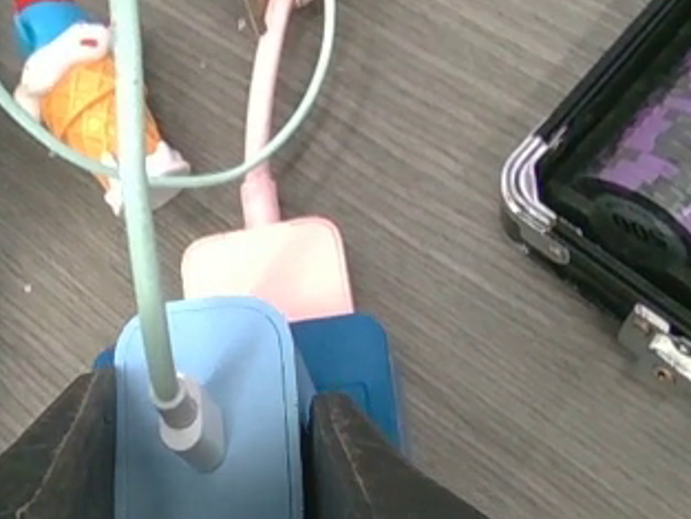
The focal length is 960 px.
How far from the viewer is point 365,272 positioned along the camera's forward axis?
27.6 cm

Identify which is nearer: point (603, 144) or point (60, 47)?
point (603, 144)

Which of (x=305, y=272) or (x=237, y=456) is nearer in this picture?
(x=237, y=456)

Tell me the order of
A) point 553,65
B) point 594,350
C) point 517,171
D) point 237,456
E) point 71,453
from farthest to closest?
point 553,65, point 594,350, point 517,171, point 237,456, point 71,453

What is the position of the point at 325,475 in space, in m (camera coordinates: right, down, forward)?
(-0.003, 0.028, 0.121)

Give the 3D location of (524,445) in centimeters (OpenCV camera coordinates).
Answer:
(4.6, 4.9, 25.7)

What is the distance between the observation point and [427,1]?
30.2cm

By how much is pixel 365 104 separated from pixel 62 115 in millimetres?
90

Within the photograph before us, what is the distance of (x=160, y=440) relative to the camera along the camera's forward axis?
0.134 m

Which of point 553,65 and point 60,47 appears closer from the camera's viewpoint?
point 60,47

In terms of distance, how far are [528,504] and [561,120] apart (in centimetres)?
9.8

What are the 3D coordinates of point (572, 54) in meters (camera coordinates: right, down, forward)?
(0.065, -0.060, 0.290)

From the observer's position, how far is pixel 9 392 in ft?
0.908

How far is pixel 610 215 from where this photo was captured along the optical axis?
242mm

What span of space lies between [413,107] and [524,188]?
6.3 cm

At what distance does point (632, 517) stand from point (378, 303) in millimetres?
86

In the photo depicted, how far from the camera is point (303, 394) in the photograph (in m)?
0.143

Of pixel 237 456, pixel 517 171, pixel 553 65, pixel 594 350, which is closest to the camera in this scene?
pixel 237 456

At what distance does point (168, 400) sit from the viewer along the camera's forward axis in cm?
12.4

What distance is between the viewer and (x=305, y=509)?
0.442ft

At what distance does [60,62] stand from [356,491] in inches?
7.95

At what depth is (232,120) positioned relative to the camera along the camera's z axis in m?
0.295

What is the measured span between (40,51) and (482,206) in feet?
0.437
